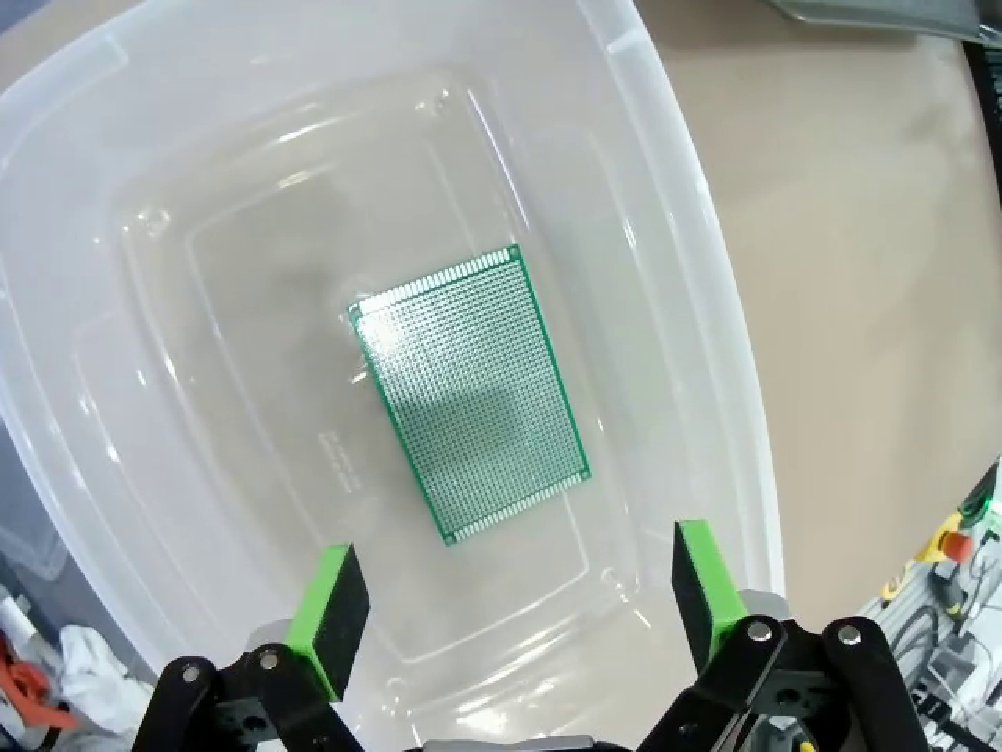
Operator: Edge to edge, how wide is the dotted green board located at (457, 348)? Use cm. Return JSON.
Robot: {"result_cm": 7.5}
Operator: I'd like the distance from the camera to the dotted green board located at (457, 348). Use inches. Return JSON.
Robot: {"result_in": 9.3}
